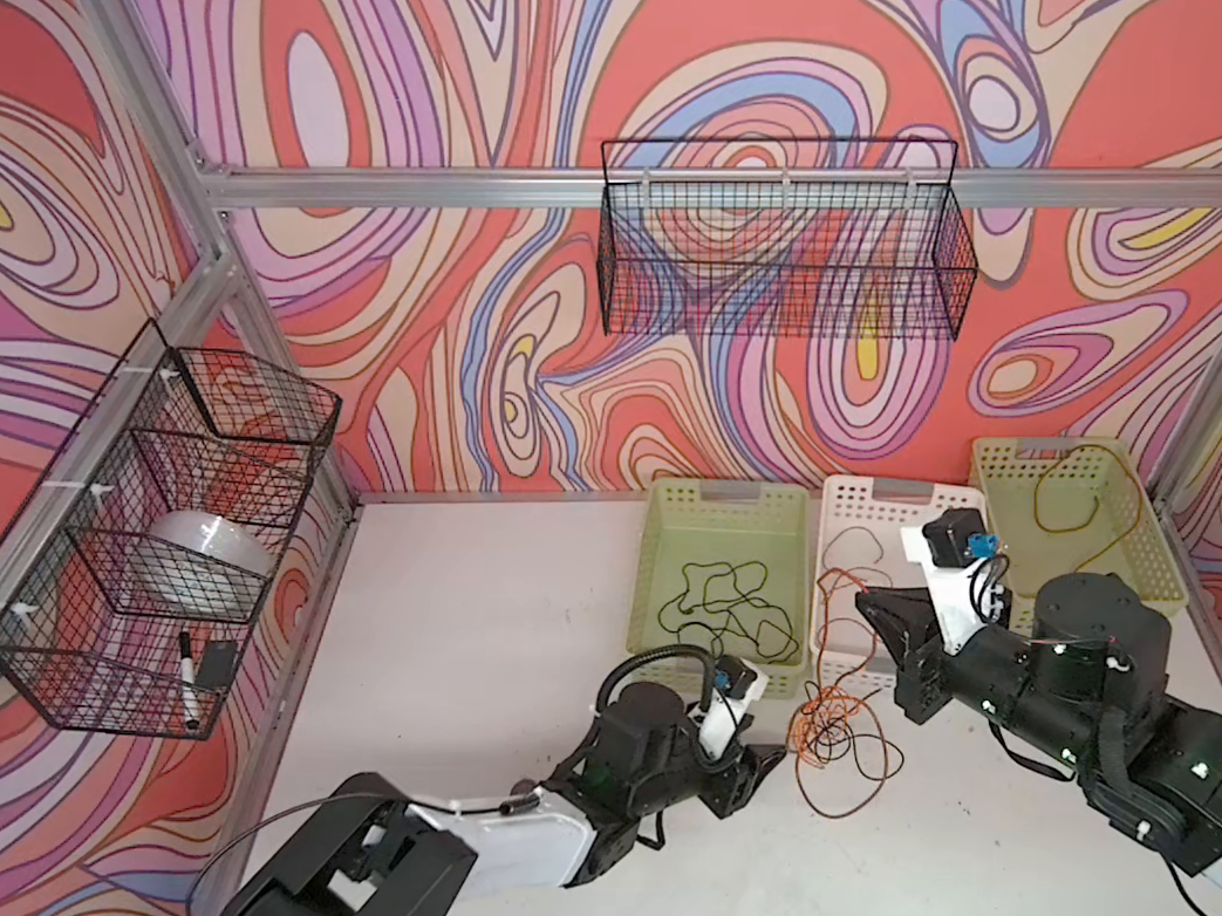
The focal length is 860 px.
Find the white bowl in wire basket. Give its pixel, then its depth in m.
(193, 555), 0.708 m
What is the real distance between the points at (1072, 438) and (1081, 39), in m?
0.522
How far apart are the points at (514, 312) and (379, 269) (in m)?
0.160
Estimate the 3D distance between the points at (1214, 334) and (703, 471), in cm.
69.5
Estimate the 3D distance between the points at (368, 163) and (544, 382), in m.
0.322
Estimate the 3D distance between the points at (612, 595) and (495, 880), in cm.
56.6
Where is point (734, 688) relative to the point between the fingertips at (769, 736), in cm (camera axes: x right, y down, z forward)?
-3.8, -6.4, -11.6
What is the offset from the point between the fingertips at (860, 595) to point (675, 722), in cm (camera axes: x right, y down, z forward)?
-14.6, 10.6, 4.8
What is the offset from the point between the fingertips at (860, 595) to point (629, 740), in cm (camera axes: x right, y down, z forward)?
-18.2, 11.7, 2.5
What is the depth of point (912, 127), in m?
0.915
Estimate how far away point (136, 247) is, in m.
0.839
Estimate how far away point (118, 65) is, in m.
0.801
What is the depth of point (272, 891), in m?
0.472
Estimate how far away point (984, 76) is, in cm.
87.7
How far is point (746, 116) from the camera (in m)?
0.903
